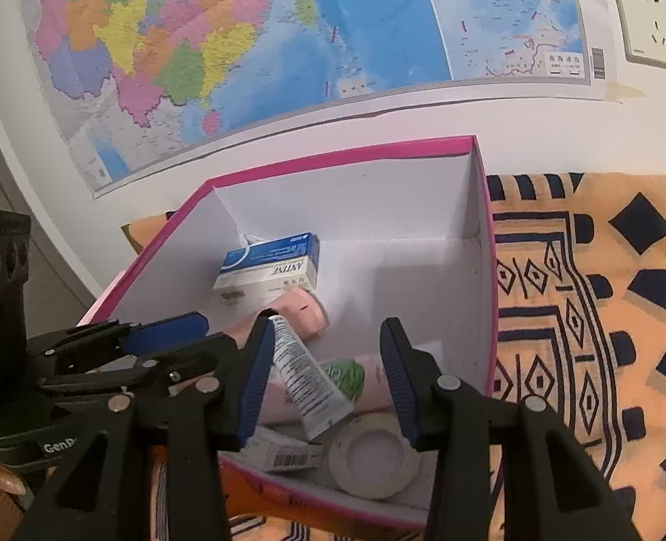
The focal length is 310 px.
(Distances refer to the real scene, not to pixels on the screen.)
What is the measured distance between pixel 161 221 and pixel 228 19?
355 millimetres

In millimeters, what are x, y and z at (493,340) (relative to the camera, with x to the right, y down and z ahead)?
(59, 26, 99)

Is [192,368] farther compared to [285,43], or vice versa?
[285,43]

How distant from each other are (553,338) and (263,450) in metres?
0.21

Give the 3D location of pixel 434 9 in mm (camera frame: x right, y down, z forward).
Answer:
(83, -205, 165)

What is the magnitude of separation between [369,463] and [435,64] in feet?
1.00

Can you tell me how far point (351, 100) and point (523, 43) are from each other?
169 mm

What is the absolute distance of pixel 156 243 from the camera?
0.894 ft

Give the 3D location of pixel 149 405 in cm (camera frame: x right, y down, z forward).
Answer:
(-5.0, 3.8, 6.7)

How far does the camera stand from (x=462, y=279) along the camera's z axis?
0.800 ft

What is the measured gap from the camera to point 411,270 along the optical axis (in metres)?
0.27

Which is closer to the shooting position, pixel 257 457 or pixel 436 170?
pixel 257 457

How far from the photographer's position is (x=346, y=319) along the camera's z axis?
260 mm

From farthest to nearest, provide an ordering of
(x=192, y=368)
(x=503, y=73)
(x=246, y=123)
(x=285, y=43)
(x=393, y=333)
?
(x=246, y=123)
(x=285, y=43)
(x=503, y=73)
(x=192, y=368)
(x=393, y=333)

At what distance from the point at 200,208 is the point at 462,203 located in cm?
27.6

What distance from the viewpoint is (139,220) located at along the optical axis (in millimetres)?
500

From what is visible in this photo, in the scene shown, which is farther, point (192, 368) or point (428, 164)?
point (428, 164)

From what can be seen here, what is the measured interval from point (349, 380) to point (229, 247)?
0.814 ft

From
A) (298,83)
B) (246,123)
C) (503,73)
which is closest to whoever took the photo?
(503,73)

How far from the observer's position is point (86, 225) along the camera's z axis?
0.73 metres

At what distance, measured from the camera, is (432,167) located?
229mm

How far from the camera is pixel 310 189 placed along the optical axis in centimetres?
29.1

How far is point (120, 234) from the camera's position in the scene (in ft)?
2.12
